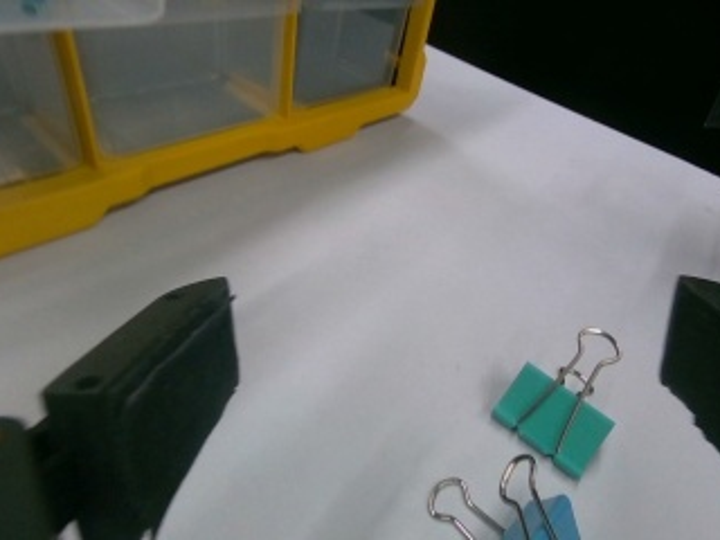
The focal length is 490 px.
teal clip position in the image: <554, 406>
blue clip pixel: <547, 518>
